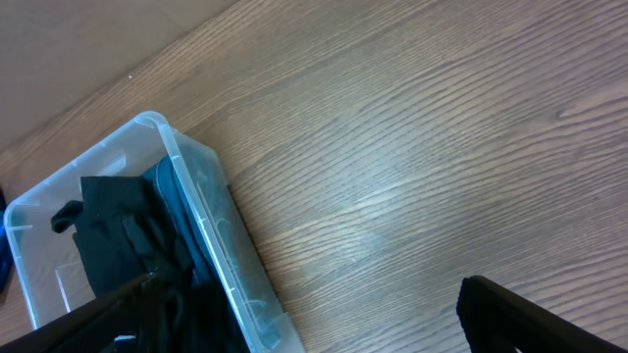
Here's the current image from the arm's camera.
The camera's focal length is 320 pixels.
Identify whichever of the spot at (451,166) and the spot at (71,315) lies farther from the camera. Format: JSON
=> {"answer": "spot at (451,166)"}
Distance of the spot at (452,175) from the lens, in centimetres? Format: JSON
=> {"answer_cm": 40.8}
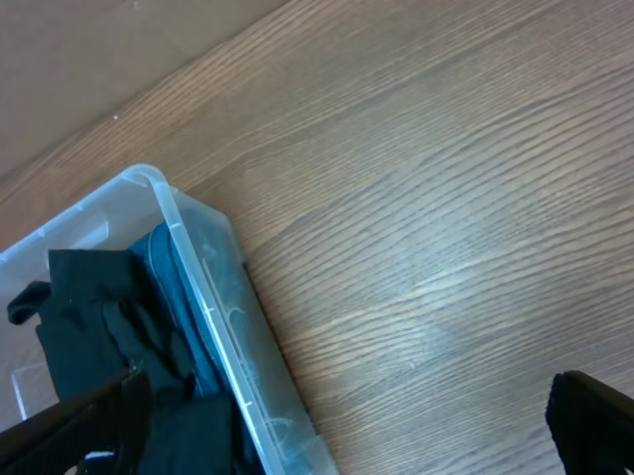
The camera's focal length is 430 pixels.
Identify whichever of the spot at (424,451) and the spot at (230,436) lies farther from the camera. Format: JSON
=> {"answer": "spot at (424,451)"}
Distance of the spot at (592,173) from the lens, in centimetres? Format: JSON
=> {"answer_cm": 38.6}
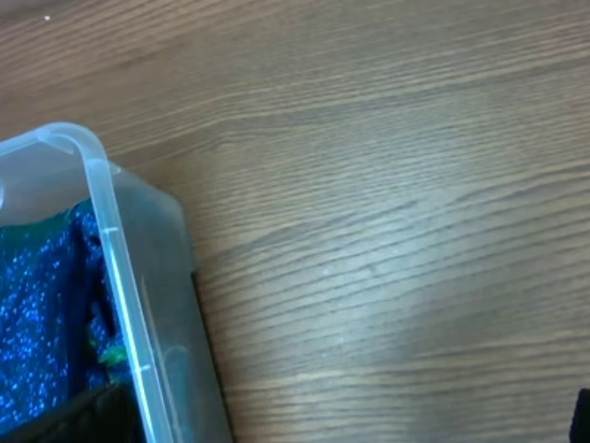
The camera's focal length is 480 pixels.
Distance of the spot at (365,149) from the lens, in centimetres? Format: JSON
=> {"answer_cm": 39.2}
